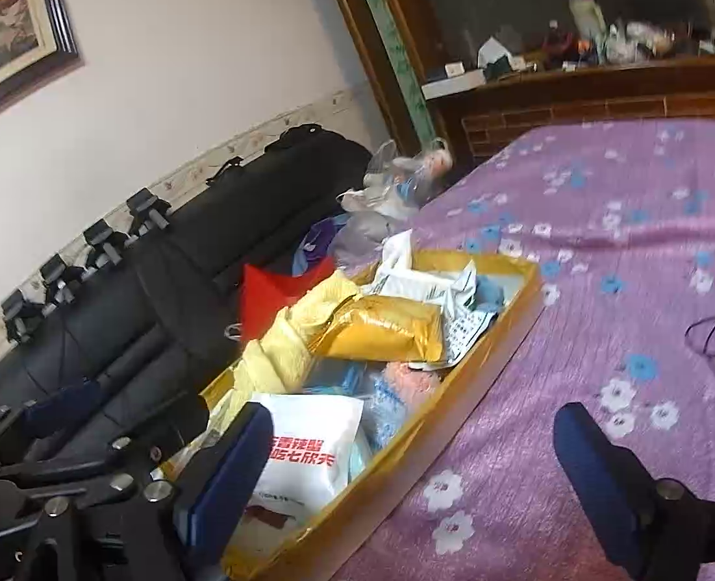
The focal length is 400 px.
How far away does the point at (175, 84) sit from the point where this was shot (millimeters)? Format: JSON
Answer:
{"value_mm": 1261}
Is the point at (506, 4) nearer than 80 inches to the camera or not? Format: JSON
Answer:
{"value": true}
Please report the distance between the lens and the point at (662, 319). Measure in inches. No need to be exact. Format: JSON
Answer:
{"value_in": 9}
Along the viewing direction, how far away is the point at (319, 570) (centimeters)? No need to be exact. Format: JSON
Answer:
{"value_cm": 17}
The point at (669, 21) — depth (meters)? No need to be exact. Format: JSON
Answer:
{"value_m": 0.77}
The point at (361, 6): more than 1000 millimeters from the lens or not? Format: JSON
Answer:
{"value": true}
